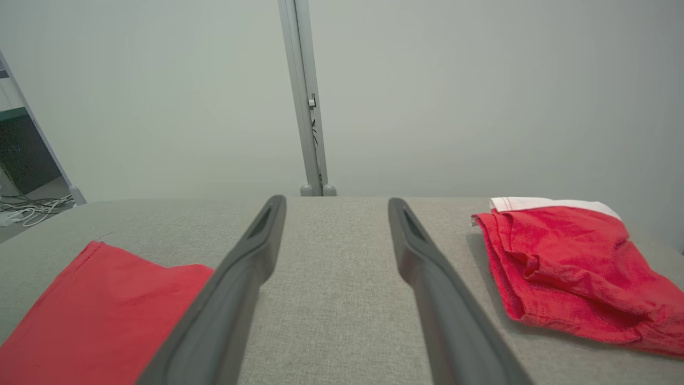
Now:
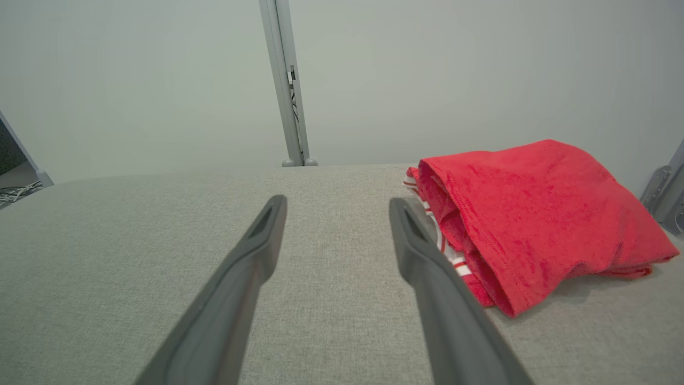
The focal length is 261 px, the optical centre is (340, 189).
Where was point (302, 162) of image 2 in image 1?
[321, 188]
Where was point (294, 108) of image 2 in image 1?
[313, 132]
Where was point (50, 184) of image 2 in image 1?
[83, 201]
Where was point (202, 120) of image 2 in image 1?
[224, 143]
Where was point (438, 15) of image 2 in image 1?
[462, 41]
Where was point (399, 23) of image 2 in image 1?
[421, 50]
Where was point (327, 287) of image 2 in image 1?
[336, 348]
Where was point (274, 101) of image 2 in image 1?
[294, 126]
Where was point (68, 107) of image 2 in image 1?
[101, 129]
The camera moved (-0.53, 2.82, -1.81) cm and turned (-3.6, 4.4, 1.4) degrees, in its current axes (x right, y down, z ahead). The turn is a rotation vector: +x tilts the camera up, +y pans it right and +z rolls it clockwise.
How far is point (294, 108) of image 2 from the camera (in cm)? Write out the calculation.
In image 1: (313, 132)
Lens distortion: small
With the camera's turn undone = (313, 132) rotated by (3.6, -4.4, -1.4) degrees = (290, 115)
Parallax in y = 115 - 108 = 7 px, too small to triangulate
Depth ~ 71.9 cm
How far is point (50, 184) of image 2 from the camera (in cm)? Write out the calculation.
In image 1: (83, 201)
Lens distortion: too large to triangulate
Depth ~ 94.1 cm
